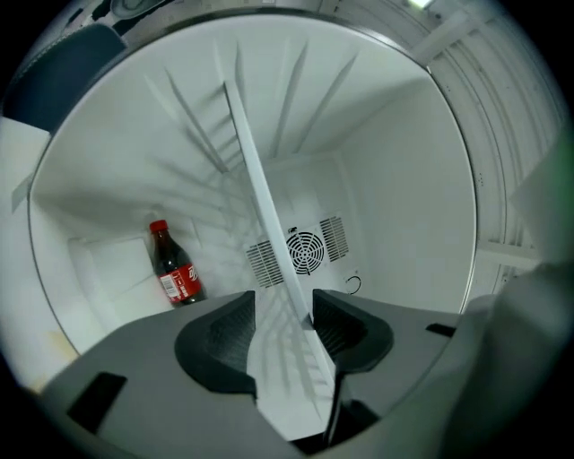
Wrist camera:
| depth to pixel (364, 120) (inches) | 5.5 |
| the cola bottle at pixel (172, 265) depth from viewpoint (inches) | 6.5 |
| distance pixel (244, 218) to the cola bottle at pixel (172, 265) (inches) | 5.4 |
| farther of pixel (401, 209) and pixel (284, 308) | pixel (284, 308) |
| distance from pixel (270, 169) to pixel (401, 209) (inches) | 8.6 |
